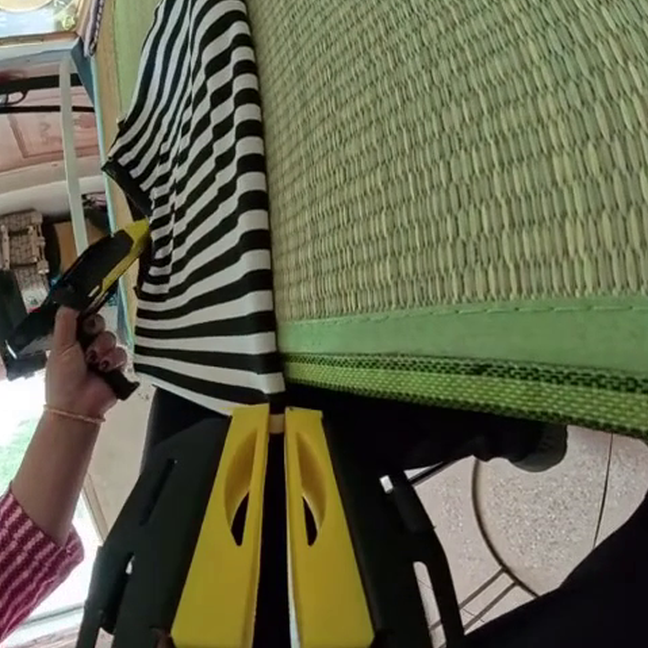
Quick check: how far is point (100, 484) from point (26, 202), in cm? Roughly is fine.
About 274cm, straight-line.
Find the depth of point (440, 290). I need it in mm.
Looks like 138mm.
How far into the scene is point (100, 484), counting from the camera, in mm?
That's 3132mm.
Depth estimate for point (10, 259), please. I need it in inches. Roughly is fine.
Roughly 84in.
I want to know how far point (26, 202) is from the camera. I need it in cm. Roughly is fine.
That's 217cm.
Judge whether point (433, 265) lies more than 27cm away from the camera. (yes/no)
No
